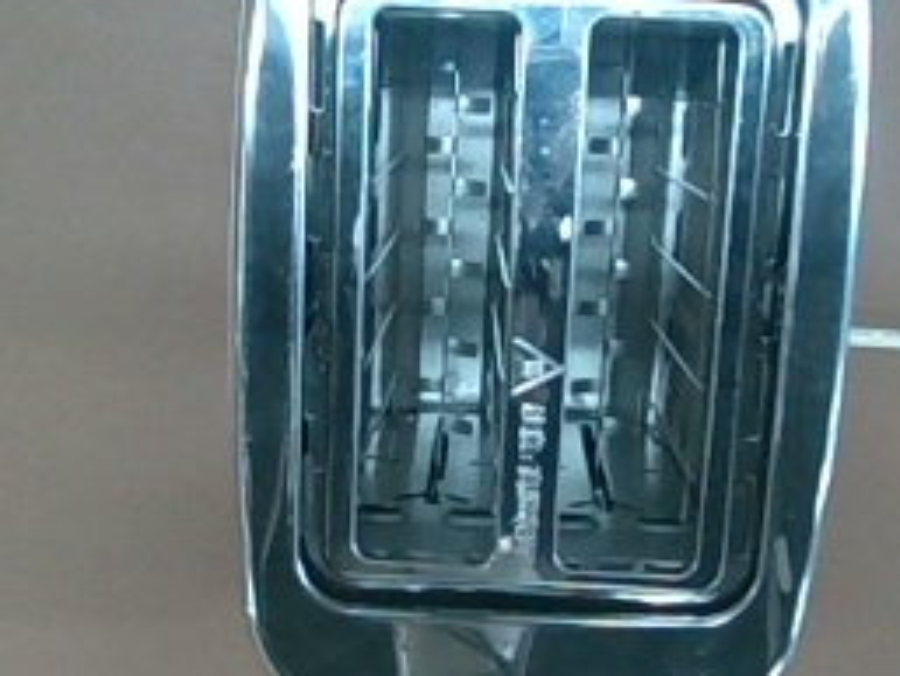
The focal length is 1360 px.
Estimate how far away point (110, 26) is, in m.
0.501
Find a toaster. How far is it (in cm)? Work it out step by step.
Position in the image: (544, 348)
Edges: (236, 247), (852, 270)
Size in the image = sqrt((852 - 236)^2 + (270 - 247)^2) = 616 px
True size ≈ 15.2 cm
Depth = focal length * true size / size in the image = 1360 * 15.2 / 616 = 33.6 cm
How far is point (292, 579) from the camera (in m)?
0.349
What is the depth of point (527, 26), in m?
0.322
